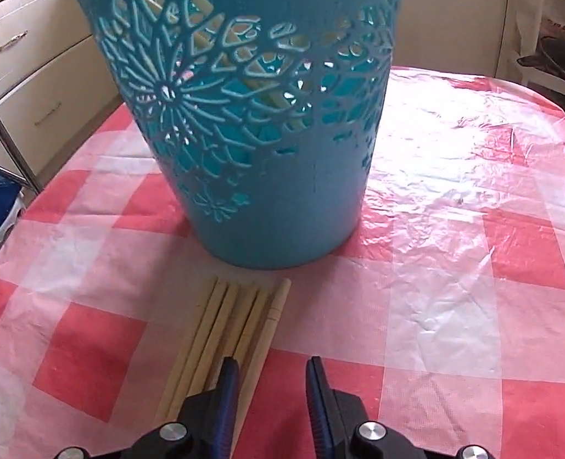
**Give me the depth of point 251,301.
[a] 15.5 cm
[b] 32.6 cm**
[a] 15.5 cm

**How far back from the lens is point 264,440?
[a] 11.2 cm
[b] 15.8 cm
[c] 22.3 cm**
[a] 11.2 cm

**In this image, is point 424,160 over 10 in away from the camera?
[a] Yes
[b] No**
[b] No

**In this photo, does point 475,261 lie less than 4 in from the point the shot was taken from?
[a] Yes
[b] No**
[b] No

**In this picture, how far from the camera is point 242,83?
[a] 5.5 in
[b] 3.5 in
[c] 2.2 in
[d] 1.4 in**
[b] 3.5 in

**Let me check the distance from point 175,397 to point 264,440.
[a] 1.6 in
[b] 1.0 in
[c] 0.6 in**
[a] 1.6 in

